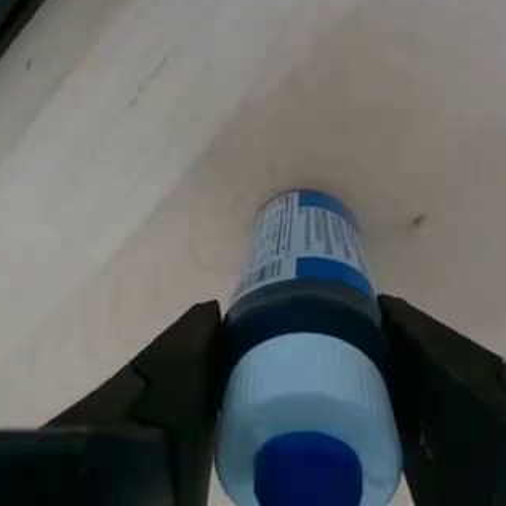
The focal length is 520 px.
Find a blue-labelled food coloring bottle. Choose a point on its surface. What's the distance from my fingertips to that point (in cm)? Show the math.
Where the fingertips would meet: pixel (292, 314), depth ≈ 11.0 cm
Blue-labelled food coloring bottle: pixel (300, 337), depth ≈ 8.0 cm
Ahead = object depth - fingertip depth = 8.0 - 11.0 = -3.0 cm
Right of the fingertips ≈ -0.2 cm
Down from the fingertips ≈ -0.2 cm
Straight-line distance = sqrt(ahead^2 + right^2 + down^2) = sqrt((-3.0)^2 + (-0.2)^2 + (-0.2)^2) = 3.0 cm
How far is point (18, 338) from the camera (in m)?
0.185
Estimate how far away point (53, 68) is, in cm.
15.4
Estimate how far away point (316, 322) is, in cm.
8.3
